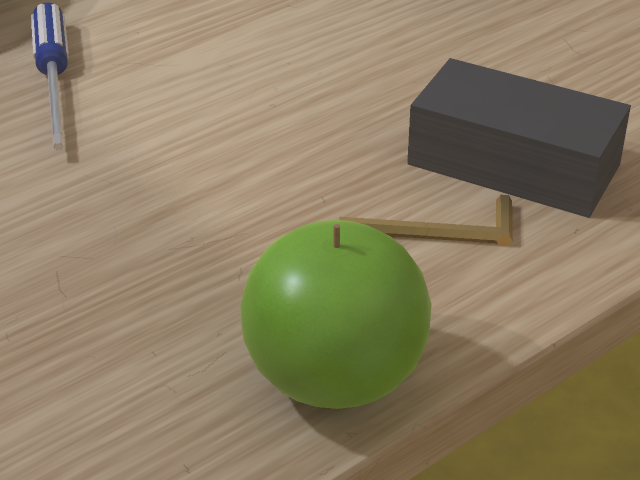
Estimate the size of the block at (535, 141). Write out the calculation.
Physical size ≈ 11.2 cm
Edges: (410, 109), (619, 163)
Size in pixels = √((619 - 410)² + (163 - 109)²) = 216 px
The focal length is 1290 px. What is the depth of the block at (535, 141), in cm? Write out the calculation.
Depth = focal length × physical size / size in pixels = 1290 × 11.2 / 216 = 66.9 cm
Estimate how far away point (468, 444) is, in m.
1.43
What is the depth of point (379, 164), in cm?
67.9
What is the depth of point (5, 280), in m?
0.61
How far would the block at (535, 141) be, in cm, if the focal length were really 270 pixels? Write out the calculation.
Depth = focal length × physical size / size in pixels = 270 × 11.2 / 216 = 14.0 cm
